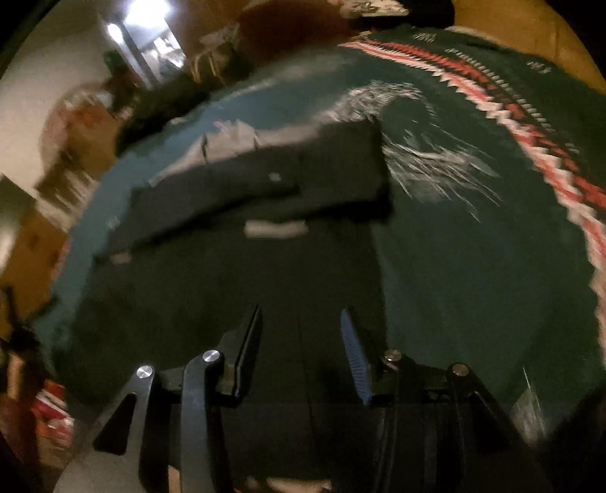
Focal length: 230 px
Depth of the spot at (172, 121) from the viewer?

around 0.763 metres

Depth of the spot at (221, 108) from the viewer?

around 0.628 metres

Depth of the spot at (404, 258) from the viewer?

around 0.198 metres

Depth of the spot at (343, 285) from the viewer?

around 0.201 metres

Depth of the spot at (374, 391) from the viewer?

around 0.062 metres

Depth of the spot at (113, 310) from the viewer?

around 0.269 metres

